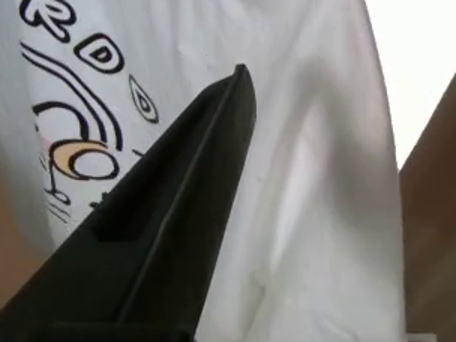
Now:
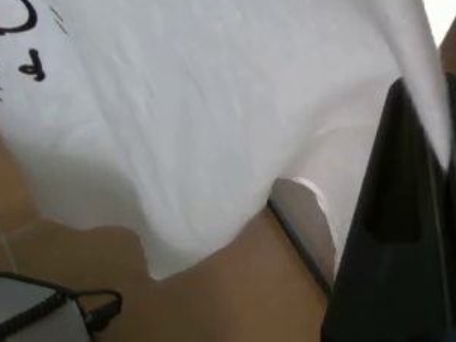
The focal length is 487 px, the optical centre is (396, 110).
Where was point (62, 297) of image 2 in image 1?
out of view
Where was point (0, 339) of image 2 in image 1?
out of view
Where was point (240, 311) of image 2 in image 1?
out of view
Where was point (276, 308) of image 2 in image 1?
out of view
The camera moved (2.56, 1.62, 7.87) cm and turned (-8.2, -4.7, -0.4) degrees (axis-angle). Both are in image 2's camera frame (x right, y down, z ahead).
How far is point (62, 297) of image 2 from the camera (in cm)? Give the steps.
In image 1: out of view, so can't triangulate
Depth ≈ 79.3 cm
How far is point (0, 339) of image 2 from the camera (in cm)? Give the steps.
In image 1: out of view, so can't triangulate
Depth ≈ 77.4 cm
